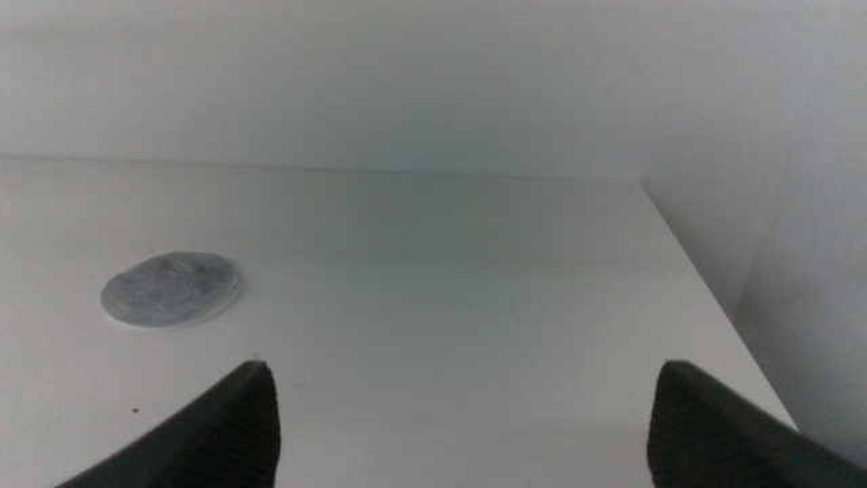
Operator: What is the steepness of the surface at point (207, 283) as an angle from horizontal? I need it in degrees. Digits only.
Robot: 2
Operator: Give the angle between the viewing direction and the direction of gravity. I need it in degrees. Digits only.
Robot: 61
